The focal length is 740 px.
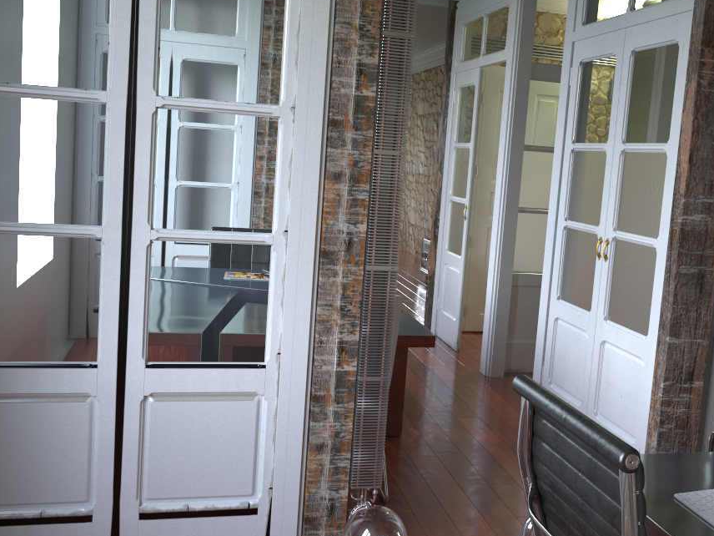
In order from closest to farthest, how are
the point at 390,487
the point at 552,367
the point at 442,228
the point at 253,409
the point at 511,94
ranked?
the point at 253,409
the point at 390,487
the point at 552,367
the point at 511,94
the point at 442,228

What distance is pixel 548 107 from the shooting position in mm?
5039

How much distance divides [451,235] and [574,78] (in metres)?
2.14

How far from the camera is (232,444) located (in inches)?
103

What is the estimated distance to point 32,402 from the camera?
245 cm

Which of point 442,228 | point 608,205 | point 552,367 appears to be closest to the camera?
point 608,205

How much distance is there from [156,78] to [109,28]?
0.67ft

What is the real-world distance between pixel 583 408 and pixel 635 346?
1.93 ft

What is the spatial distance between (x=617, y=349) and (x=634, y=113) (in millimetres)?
1150

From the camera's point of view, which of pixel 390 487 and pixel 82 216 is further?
pixel 390 487

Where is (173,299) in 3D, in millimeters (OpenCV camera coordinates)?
(-614, 103, 2491)

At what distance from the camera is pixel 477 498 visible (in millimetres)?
3322

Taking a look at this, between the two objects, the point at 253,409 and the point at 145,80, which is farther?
the point at 253,409

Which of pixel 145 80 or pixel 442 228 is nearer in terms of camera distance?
pixel 145 80

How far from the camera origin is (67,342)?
244 centimetres

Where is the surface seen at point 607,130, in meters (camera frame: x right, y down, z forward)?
(1.29, -0.70, 3.73)

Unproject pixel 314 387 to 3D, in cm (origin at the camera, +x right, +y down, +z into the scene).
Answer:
(-15, 42, 261)

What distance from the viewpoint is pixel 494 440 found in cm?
401

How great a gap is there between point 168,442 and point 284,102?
1218mm

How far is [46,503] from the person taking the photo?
8.25ft

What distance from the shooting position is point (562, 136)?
13.6ft

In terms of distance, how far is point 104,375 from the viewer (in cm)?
247

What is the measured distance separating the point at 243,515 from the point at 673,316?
1727 millimetres
